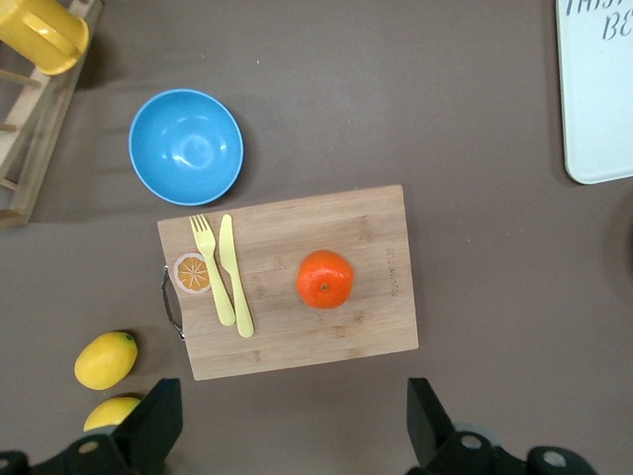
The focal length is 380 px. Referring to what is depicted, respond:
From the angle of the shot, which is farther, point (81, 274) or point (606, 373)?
point (606, 373)

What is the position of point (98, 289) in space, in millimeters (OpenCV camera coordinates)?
(-311, 67, 535)

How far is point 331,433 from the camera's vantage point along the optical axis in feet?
1.921

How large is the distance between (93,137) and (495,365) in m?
0.648

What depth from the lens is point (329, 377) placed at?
568mm

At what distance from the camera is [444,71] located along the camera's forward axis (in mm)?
490

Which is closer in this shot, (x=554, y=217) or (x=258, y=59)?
(x=258, y=59)

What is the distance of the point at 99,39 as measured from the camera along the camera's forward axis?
1.553ft

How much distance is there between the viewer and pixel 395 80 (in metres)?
0.491

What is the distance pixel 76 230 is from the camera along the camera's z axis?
1.700 ft

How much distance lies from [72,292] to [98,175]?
0.170 meters

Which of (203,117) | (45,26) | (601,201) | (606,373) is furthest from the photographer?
(606,373)

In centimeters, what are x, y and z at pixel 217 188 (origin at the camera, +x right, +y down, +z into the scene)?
(-12.8, -6.6, 47.8)

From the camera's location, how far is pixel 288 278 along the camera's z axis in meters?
0.526

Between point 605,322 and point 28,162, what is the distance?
32.47 inches

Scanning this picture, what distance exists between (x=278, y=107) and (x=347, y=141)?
0.100 metres

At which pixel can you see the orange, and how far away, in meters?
(324, 279), 0.466 meters

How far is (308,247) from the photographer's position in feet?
1.697
